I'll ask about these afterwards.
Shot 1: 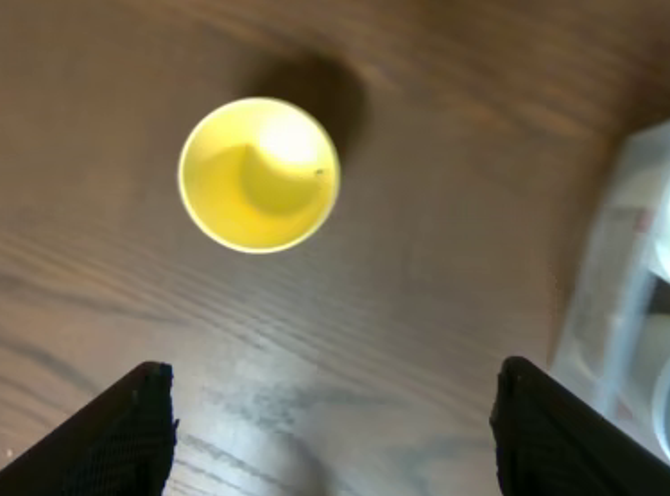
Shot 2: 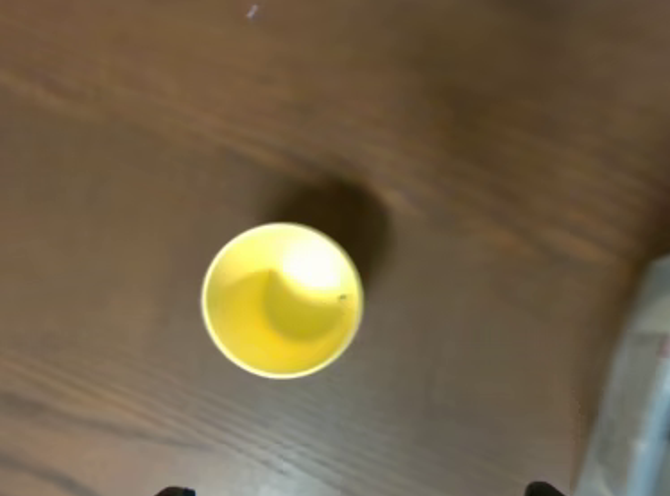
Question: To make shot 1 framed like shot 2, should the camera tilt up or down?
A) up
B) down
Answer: A)

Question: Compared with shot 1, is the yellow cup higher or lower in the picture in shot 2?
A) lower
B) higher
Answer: A)

